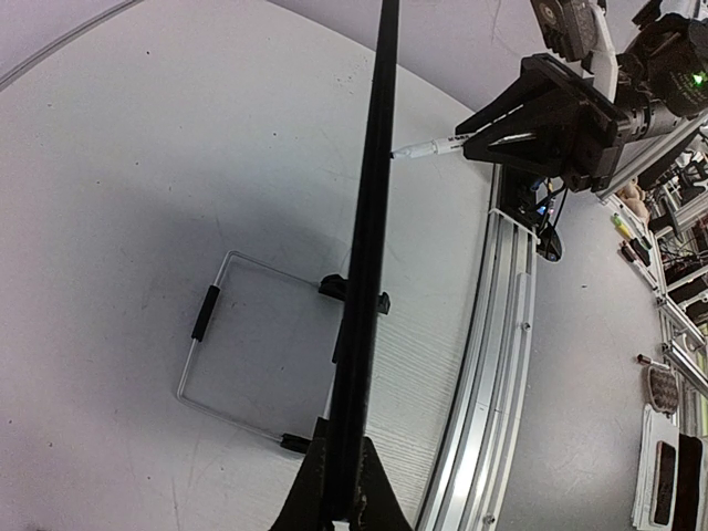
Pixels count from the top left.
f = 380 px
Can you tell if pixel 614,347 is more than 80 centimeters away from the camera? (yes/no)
no
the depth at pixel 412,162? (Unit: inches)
about 20.7 inches
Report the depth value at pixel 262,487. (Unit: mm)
about 273 millimeters
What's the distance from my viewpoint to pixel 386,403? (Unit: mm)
about 348 millimeters
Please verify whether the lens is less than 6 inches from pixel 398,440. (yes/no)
no
